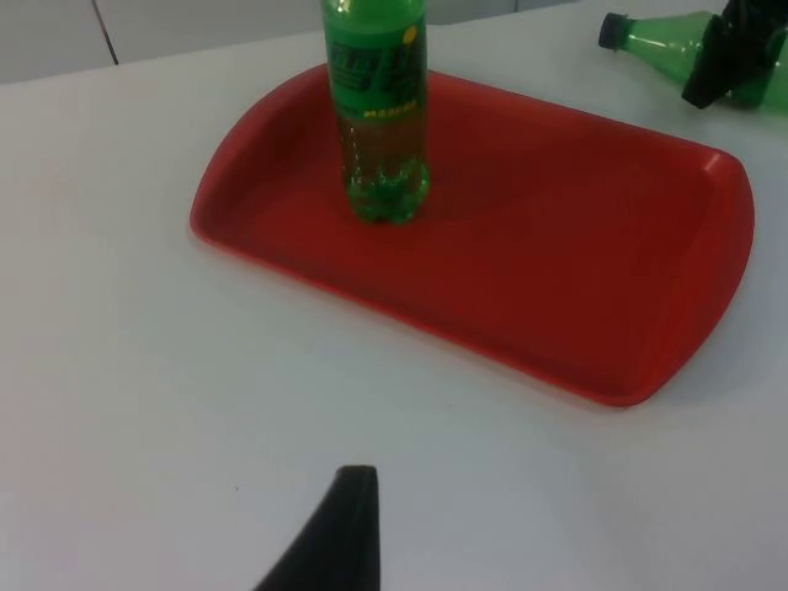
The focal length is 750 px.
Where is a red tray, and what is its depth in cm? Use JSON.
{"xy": [575, 246], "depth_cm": 53.5}
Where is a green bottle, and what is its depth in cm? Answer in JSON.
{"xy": [376, 37], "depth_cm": 43.5}
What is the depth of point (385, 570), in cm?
39.5
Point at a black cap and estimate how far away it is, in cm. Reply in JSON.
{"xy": [613, 31], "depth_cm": 65.3}
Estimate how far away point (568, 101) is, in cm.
64.7
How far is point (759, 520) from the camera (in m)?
0.406
